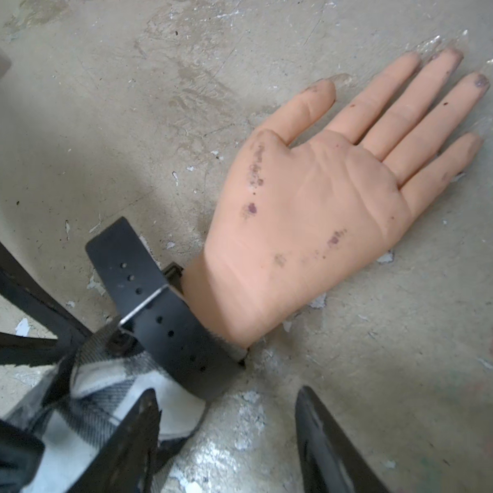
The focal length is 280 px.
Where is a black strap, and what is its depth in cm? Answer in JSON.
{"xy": [183, 348], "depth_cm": 10.2}
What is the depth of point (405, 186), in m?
0.134
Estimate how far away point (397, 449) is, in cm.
12.4
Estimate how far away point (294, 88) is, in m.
0.199
